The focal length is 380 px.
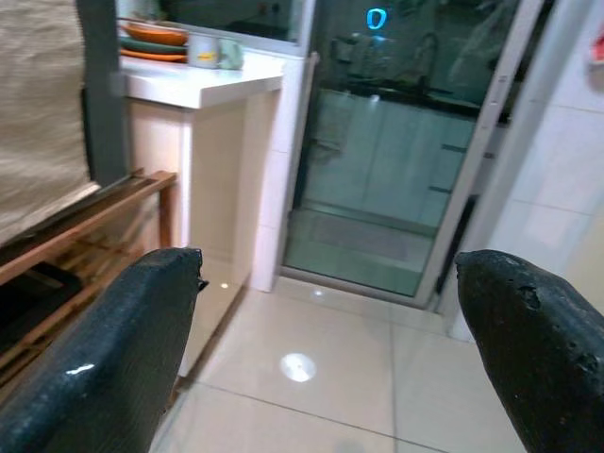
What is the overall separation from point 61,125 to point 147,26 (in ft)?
1.88

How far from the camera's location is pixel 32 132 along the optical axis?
422 millimetres

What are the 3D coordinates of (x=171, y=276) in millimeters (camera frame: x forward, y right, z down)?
(78, -26, 11)

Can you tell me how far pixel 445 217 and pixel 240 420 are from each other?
891 mm

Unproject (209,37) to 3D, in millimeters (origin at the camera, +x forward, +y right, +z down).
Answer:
(968, -231, -468)

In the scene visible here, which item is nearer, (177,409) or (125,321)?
(125,321)

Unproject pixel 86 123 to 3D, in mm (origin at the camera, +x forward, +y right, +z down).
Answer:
(495, -277, -128)

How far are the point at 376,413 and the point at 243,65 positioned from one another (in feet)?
3.35

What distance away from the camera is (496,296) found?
0.268ft

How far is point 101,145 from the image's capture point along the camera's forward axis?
53.8 cm

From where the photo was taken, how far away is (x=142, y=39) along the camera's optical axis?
91.3cm

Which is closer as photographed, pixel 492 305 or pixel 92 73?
pixel 492 305

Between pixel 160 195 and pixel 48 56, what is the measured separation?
0.35 metres

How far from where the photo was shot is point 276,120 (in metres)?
1.13

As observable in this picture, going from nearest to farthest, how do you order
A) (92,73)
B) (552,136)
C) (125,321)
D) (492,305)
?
(125,321)
(492,305)
(92,73)
(552,136)

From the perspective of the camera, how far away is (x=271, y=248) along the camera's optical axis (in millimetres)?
1311

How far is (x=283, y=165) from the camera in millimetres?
1187

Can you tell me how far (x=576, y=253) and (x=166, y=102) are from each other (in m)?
1.15

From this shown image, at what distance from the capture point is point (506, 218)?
1.11m

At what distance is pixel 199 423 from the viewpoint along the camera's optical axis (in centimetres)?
90.4

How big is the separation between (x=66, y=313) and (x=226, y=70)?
2.374 feet

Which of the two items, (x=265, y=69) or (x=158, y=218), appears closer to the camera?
(x=158, y=218)

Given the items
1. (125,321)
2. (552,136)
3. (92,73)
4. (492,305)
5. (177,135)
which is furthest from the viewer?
(552,136)
